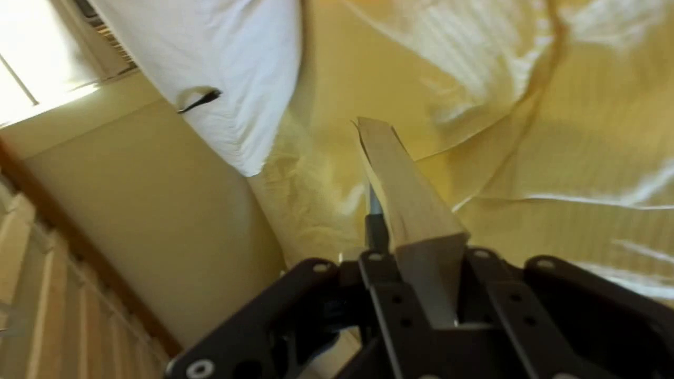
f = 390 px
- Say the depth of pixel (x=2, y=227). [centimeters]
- 96.7 cm or so.
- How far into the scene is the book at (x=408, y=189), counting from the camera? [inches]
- The book at (x=408, y=189) sits about 6.3 in away.
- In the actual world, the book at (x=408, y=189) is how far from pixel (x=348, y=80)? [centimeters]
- Roughly 33.9 cm in a straight line.
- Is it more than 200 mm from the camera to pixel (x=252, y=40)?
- yep
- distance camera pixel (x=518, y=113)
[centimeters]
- Its depth is about 28.0 cm.
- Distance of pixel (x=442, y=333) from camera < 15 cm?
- yep
